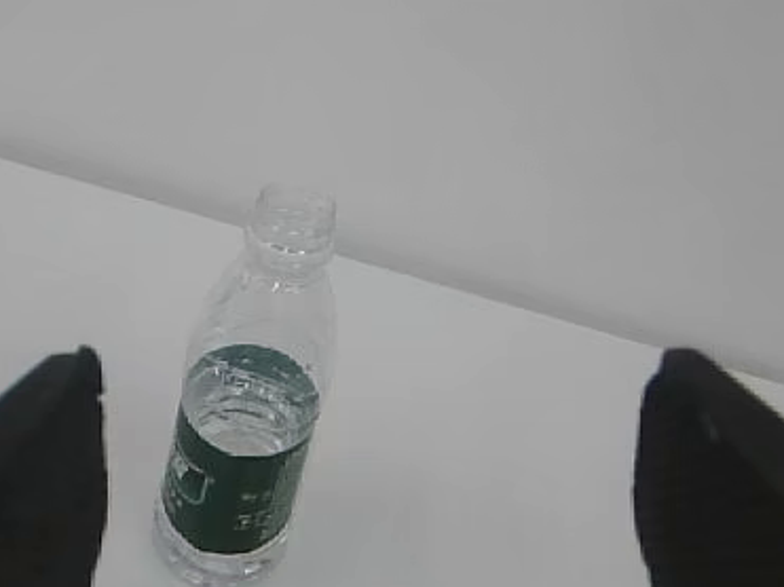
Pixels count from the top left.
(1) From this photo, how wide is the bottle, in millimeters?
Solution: 54
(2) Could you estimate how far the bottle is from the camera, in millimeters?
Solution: 386
